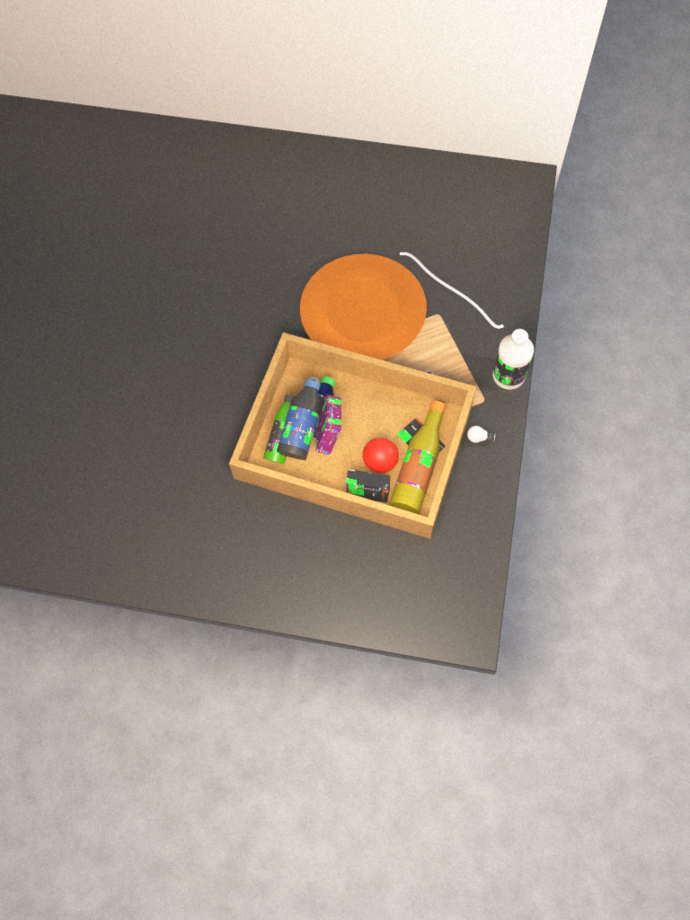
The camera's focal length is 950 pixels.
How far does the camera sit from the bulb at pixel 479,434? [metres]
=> 1.85 meters
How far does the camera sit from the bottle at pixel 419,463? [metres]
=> 1.79 meters
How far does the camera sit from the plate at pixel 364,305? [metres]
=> 2.00 meters
